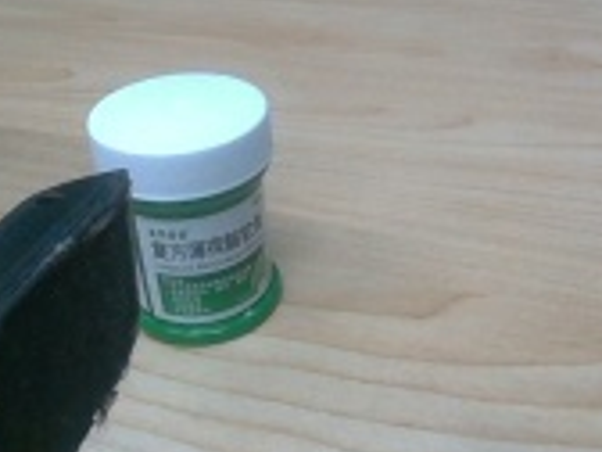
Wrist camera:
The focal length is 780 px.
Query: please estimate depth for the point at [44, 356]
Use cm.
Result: The point at [44, 356] sits about 7.5 cm away.
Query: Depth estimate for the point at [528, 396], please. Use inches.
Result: Somewhere near 6.9 in.
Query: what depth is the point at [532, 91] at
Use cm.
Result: Depth: 30.1 cm.
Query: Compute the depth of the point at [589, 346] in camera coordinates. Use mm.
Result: It's roughly 185 mm from the lens.
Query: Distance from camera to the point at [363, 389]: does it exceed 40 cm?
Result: nope
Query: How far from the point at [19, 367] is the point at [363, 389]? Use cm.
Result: Looks like 11.8 cm.
